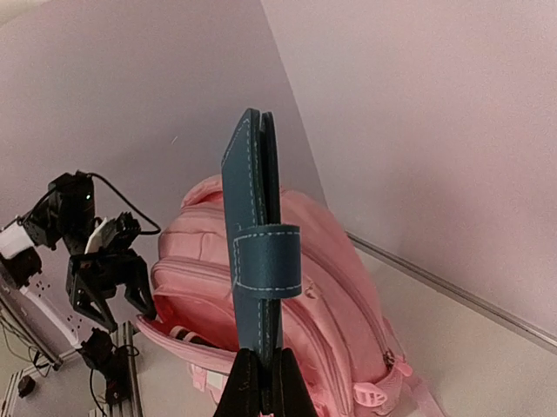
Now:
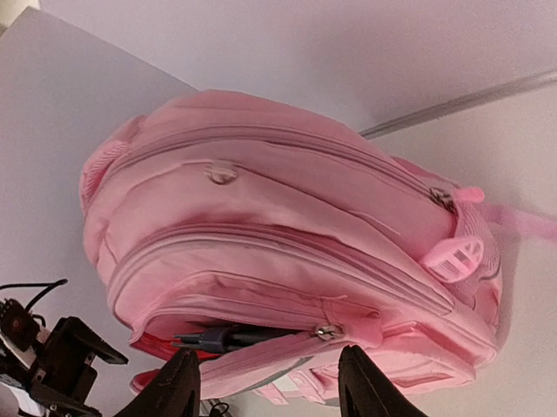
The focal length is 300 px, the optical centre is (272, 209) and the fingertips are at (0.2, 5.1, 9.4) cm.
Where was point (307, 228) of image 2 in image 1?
[325, 336]
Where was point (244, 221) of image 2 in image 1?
[306, 313]
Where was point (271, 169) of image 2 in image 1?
[331, 303]
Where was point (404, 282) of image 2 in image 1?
[339, 386]
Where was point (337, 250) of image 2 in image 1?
[328, 352]
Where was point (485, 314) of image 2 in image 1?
out of view
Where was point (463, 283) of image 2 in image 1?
[362, 407]
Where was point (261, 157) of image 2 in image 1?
[331, 294]
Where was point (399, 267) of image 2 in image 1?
[343, 379]
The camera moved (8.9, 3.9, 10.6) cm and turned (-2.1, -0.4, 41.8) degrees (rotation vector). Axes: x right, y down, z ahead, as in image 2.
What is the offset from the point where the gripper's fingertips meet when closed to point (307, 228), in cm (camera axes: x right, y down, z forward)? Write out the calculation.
In image 1: (325, 336)
Lens distortion: too large to triangulate
Depth by eye ≈ 14.4 cm
Right of the camera = (x - centre x) × depth / focal length = (307 - 272) × 14.4 / 300 = 1.7 cm
Down from the camera = (y - centre y) × depth / focal length = (228 - 209) × 14.4 / 300 = 0.9 cm
From the fingertips = (right, down, depth) - fingertips = (1.7, 0.9, 14.4) - (0.2, 5.1, 9.4) = (1.5, -4.2, 5.0) cm
Between the fingers? no
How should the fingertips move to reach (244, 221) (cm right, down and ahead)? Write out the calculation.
In image 1: (306, 313)
Lens distortion: small
Corrected for the turn = (306, 313) rotated by (2.1, 0.4, -41.8) degrees = (364, 253)
Parallax in x = 364 - 244 = 120 px
Pixels from centre = 364 - 272 = 92 px
Depth = (focal length × move right - pixels from centre × move ahead) / parallax = (300 × 8.9 - 92 × 10.6) / 120 = (2670 - 975.2) / 120 = 1694.8 / 120 = 14.1 cm
Right of the camera = (x - centre x) × depth / focal length = (244 - 272) × 14.1 / 300 = -1.3 cm
Down from the camera = (y - centre y) × depth / focal length = (221 - 209) × 14.1 / 300 = 0.6 cm
From the fingertips = (right, down, depth) - fingertips = (-1.3, 0.6, 14.1) - (0.2, 5.1, 9.4) = (-1.5, -4.5, 4.7) cm
Between the fingers? no
